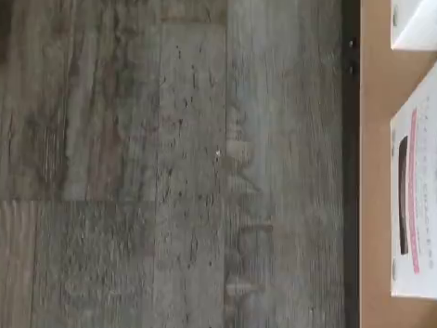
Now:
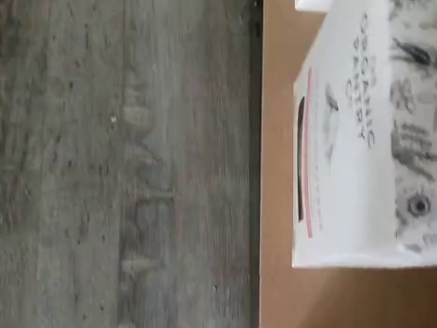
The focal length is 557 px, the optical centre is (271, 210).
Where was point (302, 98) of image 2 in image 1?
[405, 137]
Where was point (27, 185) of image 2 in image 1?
[143, 215]
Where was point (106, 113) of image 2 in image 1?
[211, 148]
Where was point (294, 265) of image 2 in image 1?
[394, 294]
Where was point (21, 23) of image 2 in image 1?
[136, 67]
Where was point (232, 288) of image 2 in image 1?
[328, 311]
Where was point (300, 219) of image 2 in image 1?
[402, 253]
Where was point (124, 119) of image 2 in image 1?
[227, 152]
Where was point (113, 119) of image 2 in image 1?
[217, 152]
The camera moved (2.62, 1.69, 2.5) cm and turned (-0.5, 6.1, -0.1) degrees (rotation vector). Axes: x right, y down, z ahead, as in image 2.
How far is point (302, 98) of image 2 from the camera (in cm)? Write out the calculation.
Same point in image 1: (405, 137)
Lens distortion: small
Corrected for the turn = (405, 137) rotated by (0.5, -6.1, 0.1) degrees = (344, 134)
Parallax in x = 344 - 302 = 42 px
Pixels from centre = 344 - 271 = 73 px
Depth = (focal length × move right - pixels from centre × move ahead) / parallax = (557 × 2.62 - 73 × 2.5) / 42 = (1459.34 - 182.5) / 42 = 1276.84 / 42 = 30.4 cm
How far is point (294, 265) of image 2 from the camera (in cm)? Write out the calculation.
Same point in image 1: (394, 294)
Lens distortion: small
Corrected for the turn = (394, 294) rotated by (0.5, -6.1, 0.1) degrees = (333, 288)
Parallax in x = 333 - 294 = 39 px
Pixels from centre = 333 - 271 = 62 px
Depth = (focal length × move right - pixels from centre × move ahead) / parallax = (557 × 2.62 - 62 × 2.5) / 39 = (1459.34 - 155) / 39 = 1304.34 / 39 = 33.4 cm
